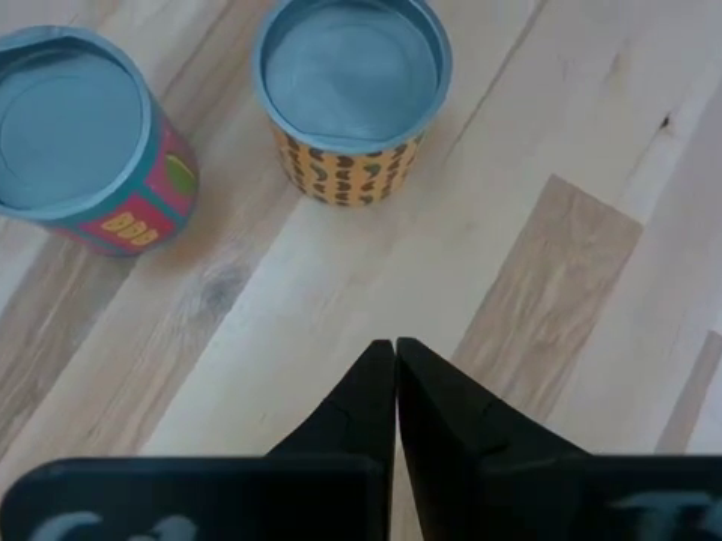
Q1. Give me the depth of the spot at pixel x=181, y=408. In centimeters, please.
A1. 18.9

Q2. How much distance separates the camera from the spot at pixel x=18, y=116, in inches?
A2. 6.1

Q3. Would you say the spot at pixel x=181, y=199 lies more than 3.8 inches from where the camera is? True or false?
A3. true

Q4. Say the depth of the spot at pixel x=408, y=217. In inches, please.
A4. 8.2

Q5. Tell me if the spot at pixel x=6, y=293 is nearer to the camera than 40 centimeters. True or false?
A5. true

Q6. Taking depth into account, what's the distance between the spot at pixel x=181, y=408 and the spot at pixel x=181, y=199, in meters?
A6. 0.082

